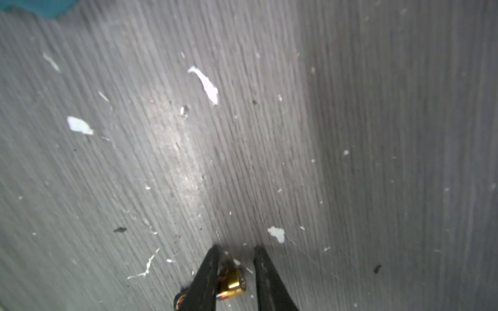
The battery at 233,282: offset from the fingertips, in the hand frame? In cm, please.
left 0.1, down 1.1 and back 0.6
